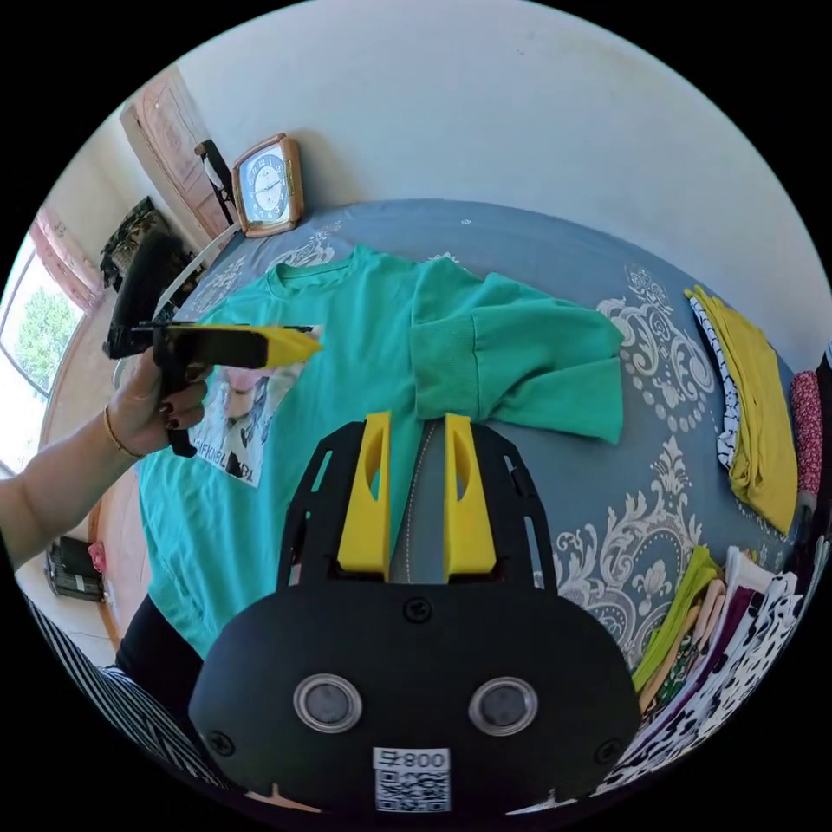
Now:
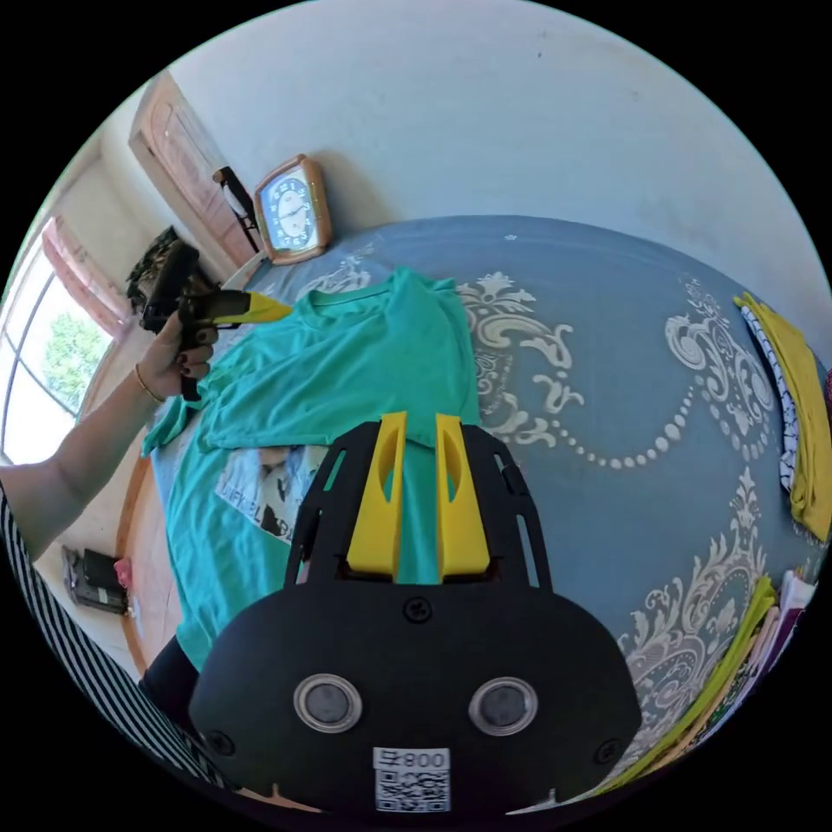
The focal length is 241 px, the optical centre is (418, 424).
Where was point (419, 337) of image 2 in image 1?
[369, 307]
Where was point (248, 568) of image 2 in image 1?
[213, 510]
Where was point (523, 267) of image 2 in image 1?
[471, 248]
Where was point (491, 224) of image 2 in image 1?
[452, 209]
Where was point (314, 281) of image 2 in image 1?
[283, 254]
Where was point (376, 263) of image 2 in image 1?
[341, 239]
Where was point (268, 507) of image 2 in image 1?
[232, 453]
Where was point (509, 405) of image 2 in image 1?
hidden
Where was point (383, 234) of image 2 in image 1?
[352, 212]
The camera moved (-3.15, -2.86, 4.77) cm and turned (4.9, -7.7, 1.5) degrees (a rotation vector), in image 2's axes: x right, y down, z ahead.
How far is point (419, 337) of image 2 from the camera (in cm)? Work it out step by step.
Match in image 1: (369, 307)
Lens distortion: too large to triangulate
Estimated depth ~ 28.4 cm
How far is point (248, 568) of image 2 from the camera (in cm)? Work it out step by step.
Match in image 1: (213, 510)
Lens distortion: too large to triangulate
Estimated depth ~ 21.5 cm
